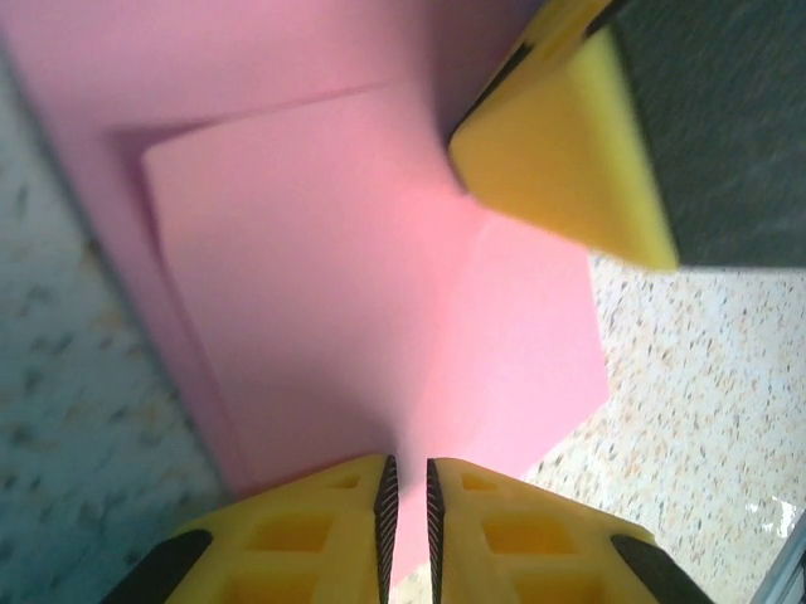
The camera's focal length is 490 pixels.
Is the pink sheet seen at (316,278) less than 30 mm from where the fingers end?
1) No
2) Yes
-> 1)
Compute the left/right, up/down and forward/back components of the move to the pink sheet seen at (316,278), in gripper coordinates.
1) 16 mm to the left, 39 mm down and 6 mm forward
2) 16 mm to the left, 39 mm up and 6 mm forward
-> 2)
